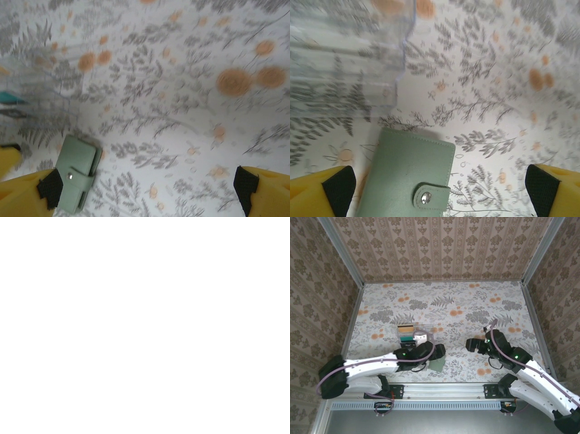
The additional distance from the camera to the spot at pixel 570,157, beyond the spot at pixel 307,190, is 10.2in.
The depth of the metal snap at 425,197 is 6.1in.
The distance separating the spot at pixel 341,153 and the spot at pixel 515,205 is roughly 9.1in.
The estimated depth of the spot at pixel 515,68 from the camera is 11.0in.
The camera is separated from the spot at pixel 528,207 by 10.0in.
